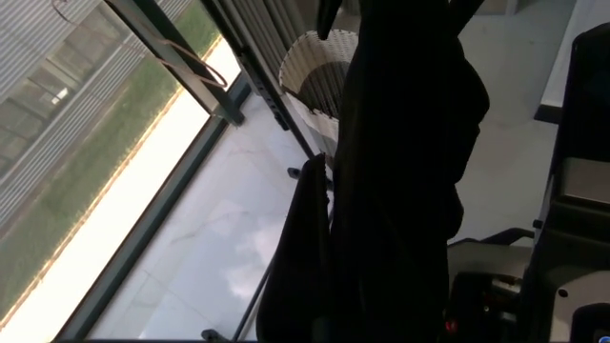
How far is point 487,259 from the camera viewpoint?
2.631ft

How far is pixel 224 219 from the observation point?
1352mm

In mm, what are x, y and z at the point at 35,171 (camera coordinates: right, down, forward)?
(-919, -9, 1068)

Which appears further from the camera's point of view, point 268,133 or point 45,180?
point 268,133

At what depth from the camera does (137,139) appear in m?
1.343

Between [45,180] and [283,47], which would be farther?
[283,47]

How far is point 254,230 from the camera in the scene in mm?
1292

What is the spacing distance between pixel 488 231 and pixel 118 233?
59.17 inches

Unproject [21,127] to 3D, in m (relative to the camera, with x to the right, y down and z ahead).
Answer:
(-0.902, -0.149, 0.995)

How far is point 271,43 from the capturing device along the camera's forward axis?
4.735 ft

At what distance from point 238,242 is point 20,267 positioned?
783 mm

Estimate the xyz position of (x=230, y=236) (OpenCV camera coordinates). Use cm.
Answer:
(-30.0, 26.6, 130.7)

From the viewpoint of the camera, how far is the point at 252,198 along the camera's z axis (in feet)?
4.467

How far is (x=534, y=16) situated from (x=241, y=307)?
5.814ft

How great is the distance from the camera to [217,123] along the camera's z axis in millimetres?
1574

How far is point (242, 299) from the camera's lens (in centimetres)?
117.8

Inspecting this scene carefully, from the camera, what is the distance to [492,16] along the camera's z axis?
146.1 cm

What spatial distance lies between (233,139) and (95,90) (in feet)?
1.967

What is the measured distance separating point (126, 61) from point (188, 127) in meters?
0.406

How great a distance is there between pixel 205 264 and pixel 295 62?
87.5cm
